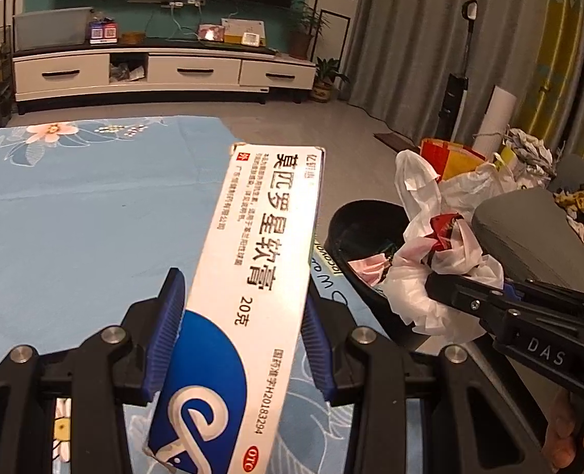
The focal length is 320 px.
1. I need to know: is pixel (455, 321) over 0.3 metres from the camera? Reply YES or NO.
NO.
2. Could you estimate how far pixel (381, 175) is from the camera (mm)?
1638 millimetres.
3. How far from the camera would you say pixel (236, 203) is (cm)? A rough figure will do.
12 centimetres.
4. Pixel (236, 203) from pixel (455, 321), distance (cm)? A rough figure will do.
15 centimetres.
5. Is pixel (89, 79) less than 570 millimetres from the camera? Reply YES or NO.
NO.
